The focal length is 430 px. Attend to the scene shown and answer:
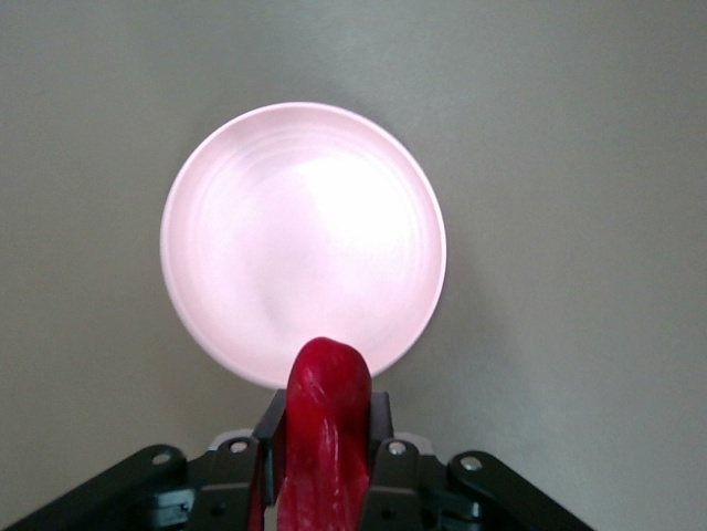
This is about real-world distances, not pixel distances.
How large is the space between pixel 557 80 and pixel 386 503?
0.294 m

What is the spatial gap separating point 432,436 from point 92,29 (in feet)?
1.305

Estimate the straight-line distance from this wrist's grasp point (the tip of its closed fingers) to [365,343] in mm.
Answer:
153

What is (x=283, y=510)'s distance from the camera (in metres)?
0.135

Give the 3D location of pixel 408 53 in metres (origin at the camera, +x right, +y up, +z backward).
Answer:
(0.035, 0.148, -0.292)

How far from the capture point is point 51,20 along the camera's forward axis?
0.311 m

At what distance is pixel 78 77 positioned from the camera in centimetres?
31.6

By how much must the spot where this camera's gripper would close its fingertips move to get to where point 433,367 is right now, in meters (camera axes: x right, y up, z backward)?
(0.069, -0.012, -0.163)

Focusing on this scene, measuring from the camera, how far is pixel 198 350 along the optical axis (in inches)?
13.51

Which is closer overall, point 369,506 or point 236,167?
point 369,506

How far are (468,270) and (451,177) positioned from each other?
0.223ft

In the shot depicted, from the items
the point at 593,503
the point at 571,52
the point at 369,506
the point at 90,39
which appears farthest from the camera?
the point at 593,503

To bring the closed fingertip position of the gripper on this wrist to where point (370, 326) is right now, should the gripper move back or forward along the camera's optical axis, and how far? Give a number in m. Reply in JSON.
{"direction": "forward", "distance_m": 0.152}

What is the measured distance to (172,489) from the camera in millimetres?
106

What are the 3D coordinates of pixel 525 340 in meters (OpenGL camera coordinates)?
(0.125, -0.052, -0.317)

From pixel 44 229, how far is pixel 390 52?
30.0 centimetres

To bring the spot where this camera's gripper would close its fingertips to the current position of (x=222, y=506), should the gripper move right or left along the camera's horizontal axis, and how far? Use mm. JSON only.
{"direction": "left", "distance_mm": 18}

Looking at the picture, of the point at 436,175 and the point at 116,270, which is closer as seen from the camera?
the point at 436,175

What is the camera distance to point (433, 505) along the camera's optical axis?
10.7 centimetres

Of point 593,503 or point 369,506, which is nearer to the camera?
point 369,506

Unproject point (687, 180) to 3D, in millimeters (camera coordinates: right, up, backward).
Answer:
(225, 61, -288)

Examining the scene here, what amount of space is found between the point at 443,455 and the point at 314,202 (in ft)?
0.724

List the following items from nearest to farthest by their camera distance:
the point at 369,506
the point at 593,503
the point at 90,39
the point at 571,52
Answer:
the point at 369,506
the point at 571,52
the point at 90,39
the point at 593,503

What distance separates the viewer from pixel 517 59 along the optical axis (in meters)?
0.286

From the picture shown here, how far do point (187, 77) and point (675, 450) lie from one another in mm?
455

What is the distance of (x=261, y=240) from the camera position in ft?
1.037

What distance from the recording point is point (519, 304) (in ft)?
1.027
